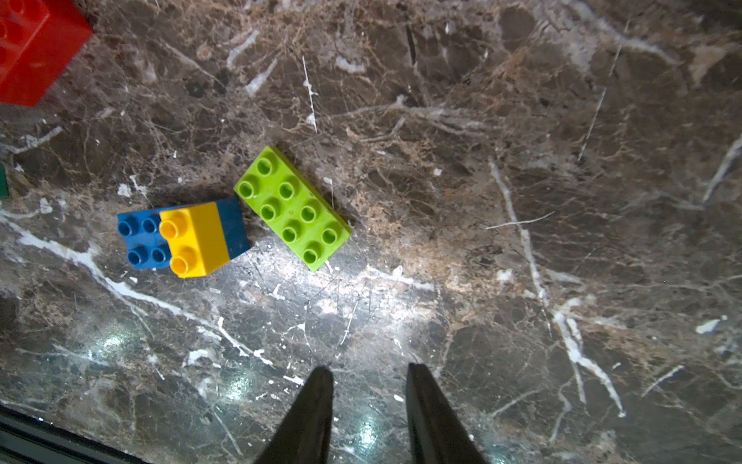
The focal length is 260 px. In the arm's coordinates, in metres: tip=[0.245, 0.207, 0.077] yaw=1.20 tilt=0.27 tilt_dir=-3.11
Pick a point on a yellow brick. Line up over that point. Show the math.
Yellow brick: pixel (196, 237)
Going straight down, the gripper lands at: (383, 292)
Gap right in the image: about -0.087 m
Gap up in the image: about 0.040 m
Image right, in the arm's axes = (cos(yaw), sin(yaw)) = (cos(1.20), sin(1.20)) = (0.362, 0.932)
Image up, in the arm's axes = (-sin(yaw), cos(yaw)) = (-0.932, 0.362)
Move = gap right * image right + gap up * image up = -0.087 * (0.362, 0.932) + 0.040 * (-0.932, 0.362) = (-0.069, -0.067) m
Goal = tip + move = (0.245, 0.207) + (-0.069, -0.067) = (0.176, 0.140) m
Distance to move = sqrt((-0.069)^2 + (-0.067)^2) = 0.096 m
Already lined up (within 0.02 m)? 0.096 >= 0.02, so no
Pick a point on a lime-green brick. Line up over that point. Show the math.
Lime-green brick: pixel (291, 206)
Going straight down, the gripper lands at: (383, 292)
Gap right in the image: about -0.052 m
Gap up in the image: about 0.051 m
Image right, in the arm's axes = (cos(yaw), sin(yaw)) = (cos(1.20), sin(1.20)) = (0.362, 0.932)
Image up, in the arm's axes = (-sin(yaw), cos(yaw)) = (-0.932, 0.362)
Move = gap right * image right + gap up * image up = -0.052 * (0.362, 0.932) + 0.051 * (-0.932, 0.362) = (-0.066, -0.030) m
Goal = tip + move = (0.245, 0.207) + (-0.066, -0.030) = (0.179, 0.177) m
Distance to move = sqrt((-0.066)^2 + (-0.030)^2) = 0.072 m
Already lined up (within 0.02 m)? 0.072 >= 0.02, so no
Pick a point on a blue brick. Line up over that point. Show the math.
Blue brick: pixel (140, 240)
Going straight down, the gripper lands at: (383, 292)
Gap right in the image: about -0.139 m
Gap up in the image: about 0.032 m
Image right, in the arm's axes = (cos(yaw), sin(yaw)) = (cos(1.20), sin(1.20)) = (0.362, 0.932)
Image up, in the arm's axes = (-sin(yaw), cos(yaw)) = (-0.932, 0.362)
Move = gap right * image right + gap up * image up = -0.139 * (0.362, 0.932) + 0.032 * (-0.932, 0.362) = (-0.080, -0.118) m
Goal = tip + move = (0.245, 0.207) + (-0.080, -0.118) = (0.165, 0.089) m
Distance to move = sqrt((-0.080)^2 + (-0.118)^2) = 0.143 m
Already lined up (within 0.02 m)? 0.143 >= 0.02, so no
